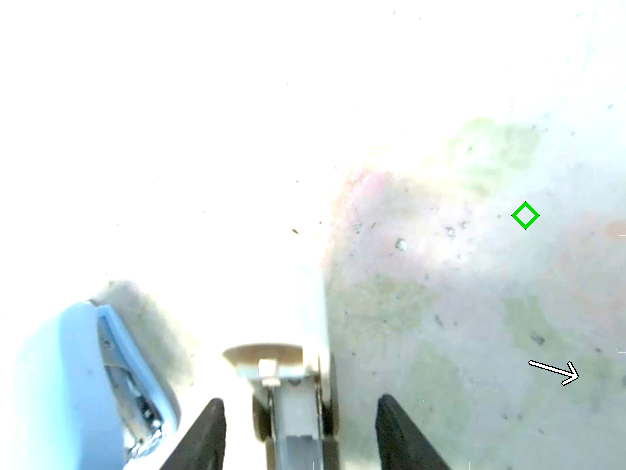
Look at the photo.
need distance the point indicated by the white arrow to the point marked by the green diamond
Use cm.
The straight-line distance between the point indicated by the white arrow and the point marked by the green diamond is 6.0 centimeters.
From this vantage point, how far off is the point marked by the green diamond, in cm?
In this image, the depth of the point marked by the green diamond is roughly 11.8 centimeters.
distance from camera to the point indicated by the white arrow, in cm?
The scene depth at the point indicated by the white arrow is 11.4 centimeters.
